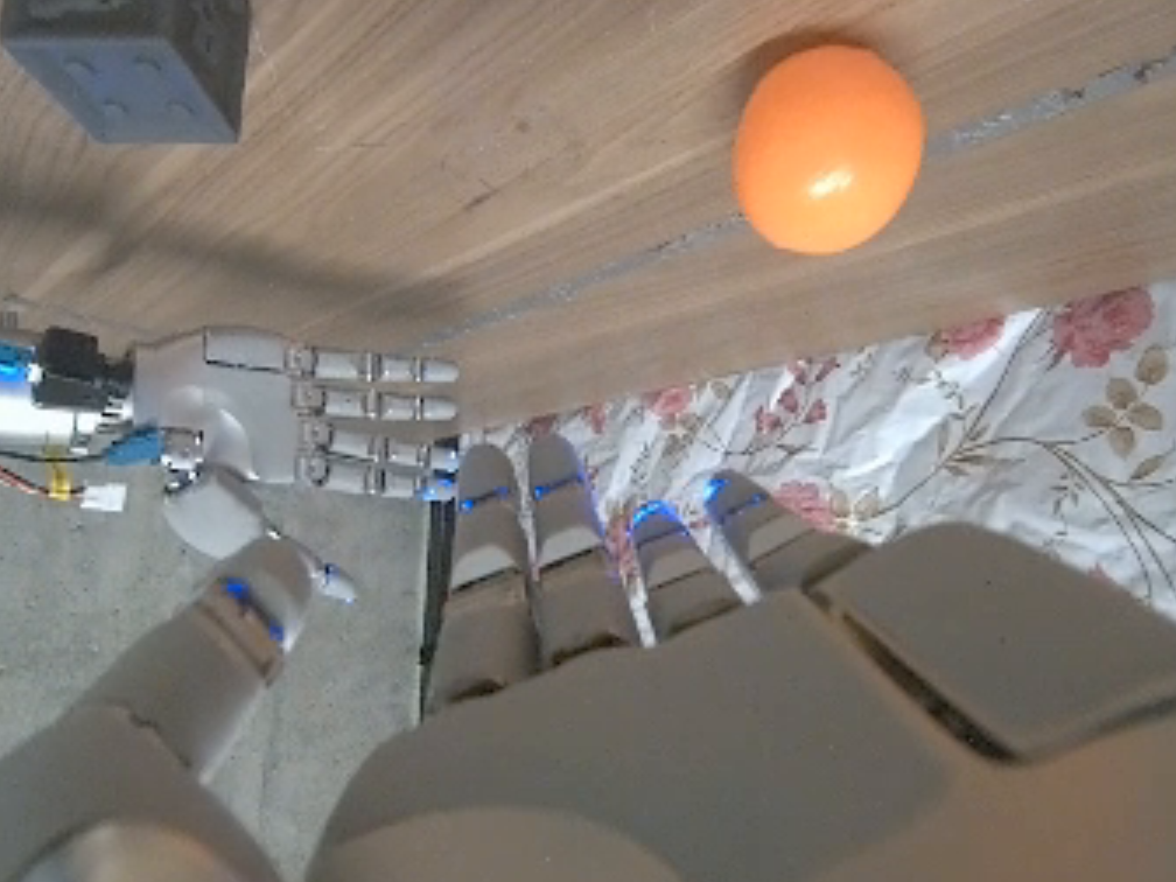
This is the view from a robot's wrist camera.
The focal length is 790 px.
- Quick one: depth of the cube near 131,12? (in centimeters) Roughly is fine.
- 25 centimeters
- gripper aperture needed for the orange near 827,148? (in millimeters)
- 72 millimeters
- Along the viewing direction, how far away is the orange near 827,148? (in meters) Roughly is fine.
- 0.30 meters
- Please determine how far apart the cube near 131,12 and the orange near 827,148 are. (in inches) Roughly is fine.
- 10 inches
